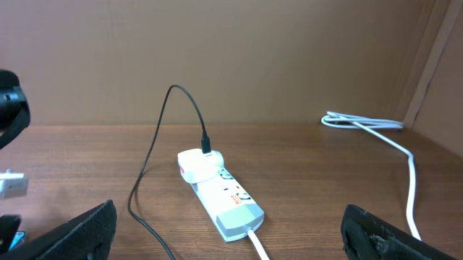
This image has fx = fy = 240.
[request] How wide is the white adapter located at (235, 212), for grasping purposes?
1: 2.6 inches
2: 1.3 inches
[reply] 1
